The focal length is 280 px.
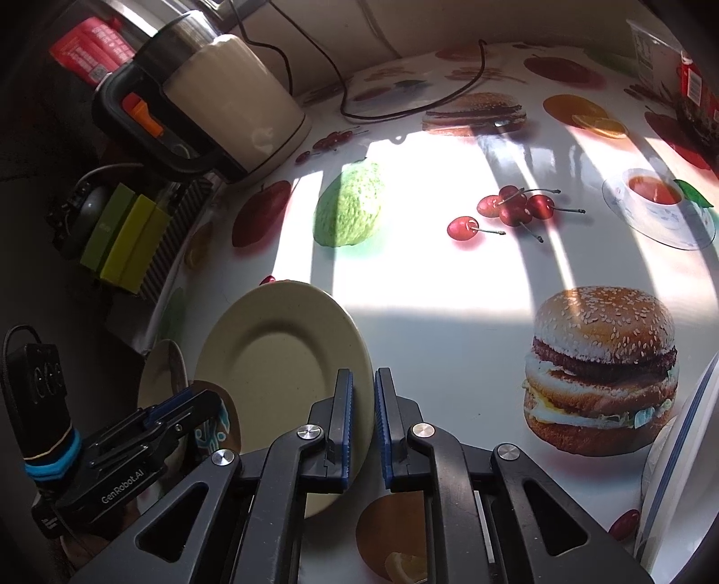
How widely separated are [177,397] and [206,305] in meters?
0.107

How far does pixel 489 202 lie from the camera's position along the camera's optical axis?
0.147 meters

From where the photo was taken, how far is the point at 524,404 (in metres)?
0.104

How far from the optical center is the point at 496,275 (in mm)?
131

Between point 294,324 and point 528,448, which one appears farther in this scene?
point 294,324

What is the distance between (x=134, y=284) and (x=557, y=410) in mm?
516

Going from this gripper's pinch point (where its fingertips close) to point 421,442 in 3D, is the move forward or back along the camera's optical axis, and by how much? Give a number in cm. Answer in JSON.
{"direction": "back", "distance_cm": 5.7}

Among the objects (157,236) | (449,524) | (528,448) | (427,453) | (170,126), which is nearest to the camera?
(449,524)

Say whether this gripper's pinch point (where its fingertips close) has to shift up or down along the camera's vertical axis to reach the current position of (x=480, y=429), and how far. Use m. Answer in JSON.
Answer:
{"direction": "down", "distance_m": 0.020}

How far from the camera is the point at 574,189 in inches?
4.76

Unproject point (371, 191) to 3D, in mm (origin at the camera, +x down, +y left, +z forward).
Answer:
(-86, -10, 195)

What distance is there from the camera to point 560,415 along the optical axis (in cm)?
9.3

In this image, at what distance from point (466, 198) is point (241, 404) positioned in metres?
0.196

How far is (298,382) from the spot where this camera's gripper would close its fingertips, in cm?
4.0

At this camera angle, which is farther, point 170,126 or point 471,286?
point 170,126

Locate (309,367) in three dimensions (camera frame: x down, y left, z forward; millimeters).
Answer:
(34, 27, 148)

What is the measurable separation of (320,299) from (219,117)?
0.243m

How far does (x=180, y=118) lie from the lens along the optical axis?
19.2 centimetres

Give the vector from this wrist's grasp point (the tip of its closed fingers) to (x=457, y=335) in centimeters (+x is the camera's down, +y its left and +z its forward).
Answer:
(-2.2, -4.8, 0.2)

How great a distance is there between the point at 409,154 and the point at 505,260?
0.119 meters

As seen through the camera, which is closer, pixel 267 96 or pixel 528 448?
pixel 528 448

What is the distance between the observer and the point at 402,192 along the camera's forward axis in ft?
0.592

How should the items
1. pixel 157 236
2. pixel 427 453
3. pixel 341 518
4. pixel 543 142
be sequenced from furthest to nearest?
pixel 157 236, pixel 543 142, pixel 341 518, pixel 427 453

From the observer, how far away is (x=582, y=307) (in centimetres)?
10.3

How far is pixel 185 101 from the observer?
181 millimetres

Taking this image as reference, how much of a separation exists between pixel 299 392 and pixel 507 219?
154 mm

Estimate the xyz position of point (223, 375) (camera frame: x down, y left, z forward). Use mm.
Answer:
(49, 95, 174)
